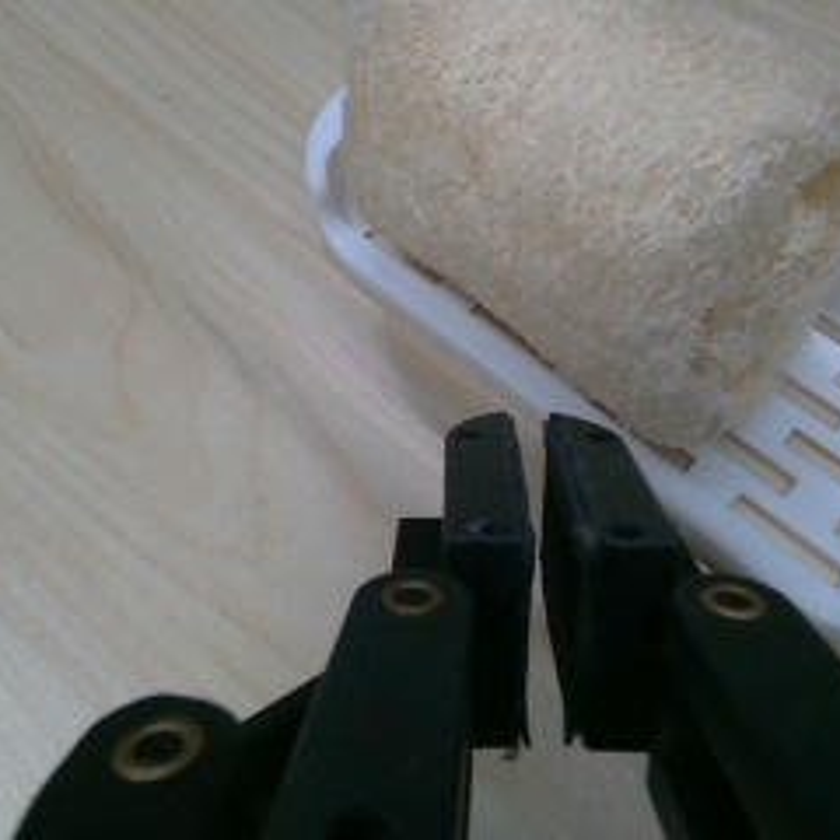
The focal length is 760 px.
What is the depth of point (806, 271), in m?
0.12
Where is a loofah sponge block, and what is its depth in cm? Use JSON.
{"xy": [607, 148], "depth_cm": 10.2}
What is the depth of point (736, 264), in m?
0.10
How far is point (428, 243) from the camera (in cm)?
12.8
